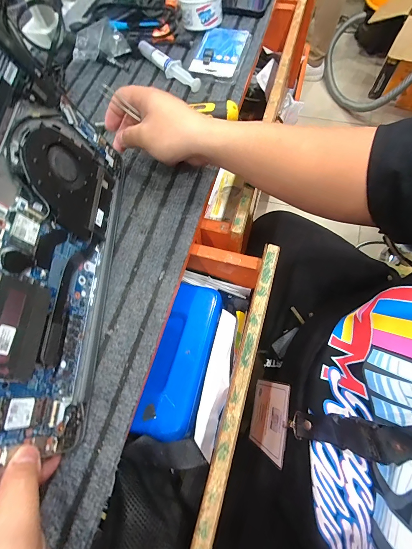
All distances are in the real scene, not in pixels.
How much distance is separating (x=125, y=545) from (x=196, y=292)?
0.936 feet

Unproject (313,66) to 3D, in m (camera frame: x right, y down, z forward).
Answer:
(0.622, -1.202, 1.549)

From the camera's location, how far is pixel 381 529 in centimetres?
21.0

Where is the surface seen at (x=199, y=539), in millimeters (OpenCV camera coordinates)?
(-6, 234, 235)

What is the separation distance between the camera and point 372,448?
23.1 cm

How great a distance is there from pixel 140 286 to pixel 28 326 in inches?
4.91

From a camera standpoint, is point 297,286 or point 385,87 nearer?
point 297,286

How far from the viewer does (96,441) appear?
26.5cm

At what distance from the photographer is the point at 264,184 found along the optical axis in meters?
0.335

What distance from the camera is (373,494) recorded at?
0.784 ft

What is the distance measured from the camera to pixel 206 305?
1.228ft

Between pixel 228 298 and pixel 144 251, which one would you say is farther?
pixel 228 298

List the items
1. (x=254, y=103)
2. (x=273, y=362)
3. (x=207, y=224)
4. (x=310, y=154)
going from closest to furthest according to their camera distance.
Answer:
(x=310, y=154) → (x=207, y=224) → (x=273, y=362) → (x=254, y=103)

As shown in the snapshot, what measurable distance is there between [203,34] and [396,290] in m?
0.565

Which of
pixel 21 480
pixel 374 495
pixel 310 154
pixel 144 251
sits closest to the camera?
pixel 21 480

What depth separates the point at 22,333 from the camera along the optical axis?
221mm

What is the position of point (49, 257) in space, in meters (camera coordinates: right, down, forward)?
(-0.151, -0.017, 0.258)

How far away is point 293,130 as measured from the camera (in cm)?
29.9

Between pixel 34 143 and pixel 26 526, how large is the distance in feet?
0.992

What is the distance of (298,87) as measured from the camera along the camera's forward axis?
1.113 metres

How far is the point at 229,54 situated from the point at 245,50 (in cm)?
3.6

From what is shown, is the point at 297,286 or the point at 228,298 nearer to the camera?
the point at 228,298
